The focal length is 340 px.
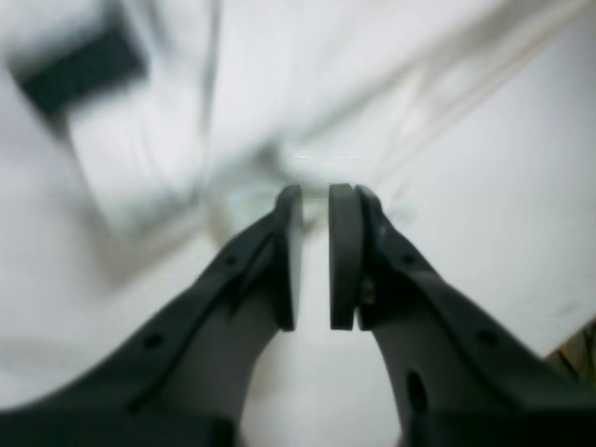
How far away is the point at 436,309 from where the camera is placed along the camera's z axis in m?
0.065

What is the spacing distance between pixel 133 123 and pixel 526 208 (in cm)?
19.3

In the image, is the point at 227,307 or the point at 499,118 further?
the point at 499,118

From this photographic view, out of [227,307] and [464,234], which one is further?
[464,234]

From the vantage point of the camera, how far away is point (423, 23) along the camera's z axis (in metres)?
0.147

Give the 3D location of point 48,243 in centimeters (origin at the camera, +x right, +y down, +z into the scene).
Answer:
(-12.8, 1.0, 18.3)

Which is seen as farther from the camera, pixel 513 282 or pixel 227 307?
pixel 513 282

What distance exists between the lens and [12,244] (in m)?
0.185

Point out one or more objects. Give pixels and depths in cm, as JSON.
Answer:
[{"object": "white T-shirt", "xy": [355, 81], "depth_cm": 15.6}]

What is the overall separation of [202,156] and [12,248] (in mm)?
111

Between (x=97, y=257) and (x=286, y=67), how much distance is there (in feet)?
0.447

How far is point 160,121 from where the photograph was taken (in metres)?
0.170

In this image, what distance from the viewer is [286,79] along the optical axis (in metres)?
0.160

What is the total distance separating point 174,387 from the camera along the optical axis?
5.8 centimetres

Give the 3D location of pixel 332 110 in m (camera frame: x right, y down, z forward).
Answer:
(0.017, -0.053, 0.159)

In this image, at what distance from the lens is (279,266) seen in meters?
0.093

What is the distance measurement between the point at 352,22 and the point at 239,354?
0.146 metres

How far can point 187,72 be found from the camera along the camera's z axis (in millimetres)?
165
